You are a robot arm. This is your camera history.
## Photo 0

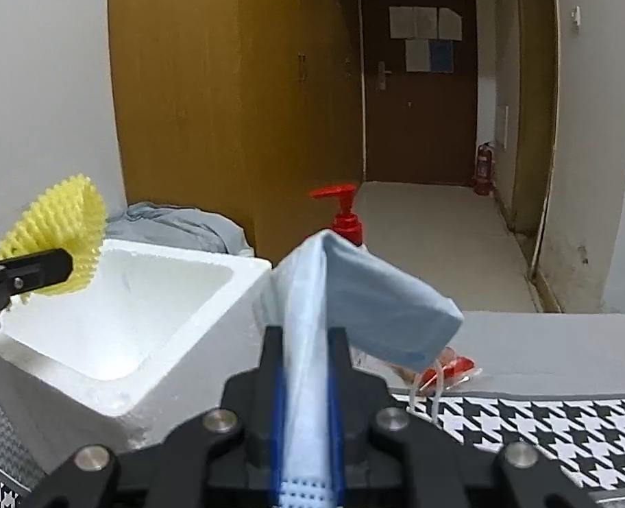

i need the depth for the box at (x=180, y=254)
Around 12.9 inches
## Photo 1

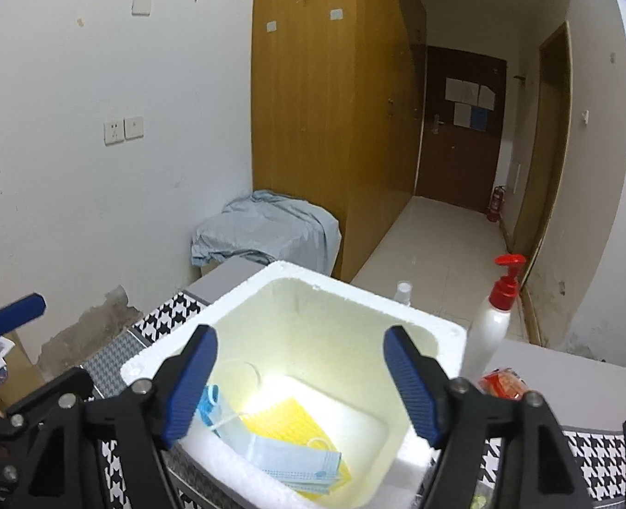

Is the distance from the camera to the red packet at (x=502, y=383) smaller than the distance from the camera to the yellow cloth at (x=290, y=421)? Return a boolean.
False
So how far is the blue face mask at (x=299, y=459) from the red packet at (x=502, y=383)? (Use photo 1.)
Around 11.0 inches
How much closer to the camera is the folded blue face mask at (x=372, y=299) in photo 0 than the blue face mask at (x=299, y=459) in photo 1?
1.8 inches
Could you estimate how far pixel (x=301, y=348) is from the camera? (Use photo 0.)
Around 4.0 inches
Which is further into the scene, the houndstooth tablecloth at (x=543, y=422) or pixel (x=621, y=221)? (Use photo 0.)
Pixel (x=621, y=221)
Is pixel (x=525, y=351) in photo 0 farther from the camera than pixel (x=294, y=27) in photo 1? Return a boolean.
False
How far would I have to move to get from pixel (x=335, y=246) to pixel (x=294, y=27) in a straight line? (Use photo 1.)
Around 45.0 inches
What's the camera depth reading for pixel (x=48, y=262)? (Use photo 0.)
Around 7.3 inches
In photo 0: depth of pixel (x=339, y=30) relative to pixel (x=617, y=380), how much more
Around 89.1 inches
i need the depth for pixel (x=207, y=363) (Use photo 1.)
Around 4.0 inches
